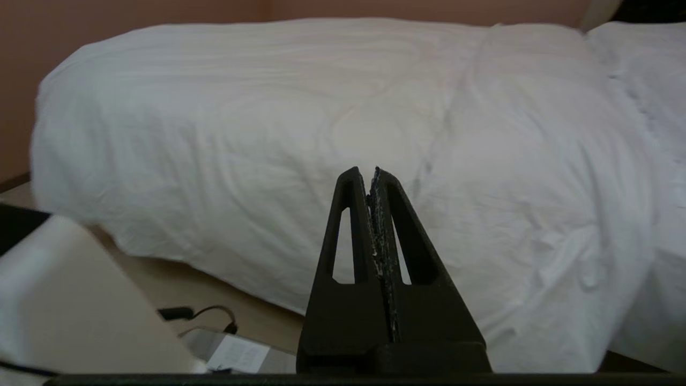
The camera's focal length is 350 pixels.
The image puts the duvet near [300, 118] at a depth of 29.9 inches.
Of the spot at [289, 212] and the spot at [247, 289], the shallower in depth is the spot at [289, 212].
The range from the camera to the spot at [261, 361] is 25.7 inches.
The distance from the camera to the spot at [544, 322] is 19.5 inches.
The spot at [21, 125] appears at a camera distance of 62.0 inches.
The range from the camera to the spot at [211, 170] is 31.0 inches.
The spot at [303, 201] sits 28.0 inches from the camera.
